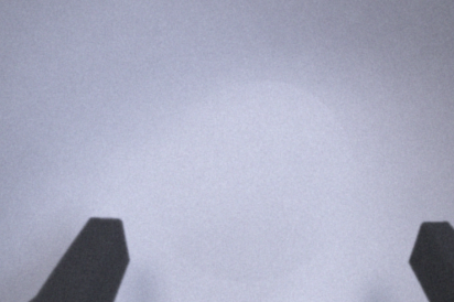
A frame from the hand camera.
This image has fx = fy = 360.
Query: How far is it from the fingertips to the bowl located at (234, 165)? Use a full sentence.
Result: Right now, the bowl located at (234, 165) is 1.7 in from the gripper tips.
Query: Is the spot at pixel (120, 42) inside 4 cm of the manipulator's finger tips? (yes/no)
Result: no
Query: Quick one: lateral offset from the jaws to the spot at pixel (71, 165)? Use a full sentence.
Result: Seen from the wrist camera, the spot at pixel (71, 165) is offset from the fingertips by 2.5 in left.
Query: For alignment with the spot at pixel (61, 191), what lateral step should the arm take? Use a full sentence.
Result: The left-right offset of the spot at pixel (61, 191) with respect to the end effector is 2.6 in left.
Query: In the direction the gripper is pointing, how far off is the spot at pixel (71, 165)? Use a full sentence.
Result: The gripper's remaining advance to be level with the spot at pixel (71, 165) is 0.8 in.
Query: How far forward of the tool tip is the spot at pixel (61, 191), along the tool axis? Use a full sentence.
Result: The forward offset of the spot at pixel (61, 191) from the gripper's fingertips along the gripper's pointing direction is 0.6 in.
